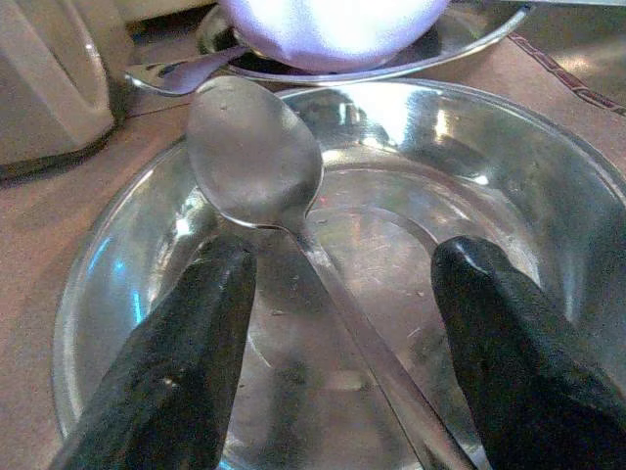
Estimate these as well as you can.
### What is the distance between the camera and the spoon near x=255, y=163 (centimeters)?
Roughly 14.6 cm from the viewpoint.

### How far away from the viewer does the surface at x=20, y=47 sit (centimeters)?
Depth: 17.0 cm.

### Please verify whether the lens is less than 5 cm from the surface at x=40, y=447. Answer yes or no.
No

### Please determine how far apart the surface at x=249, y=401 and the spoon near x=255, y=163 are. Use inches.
About 3.2 in, straight-line.

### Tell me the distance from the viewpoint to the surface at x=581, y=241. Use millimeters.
Roughly 124 mm.

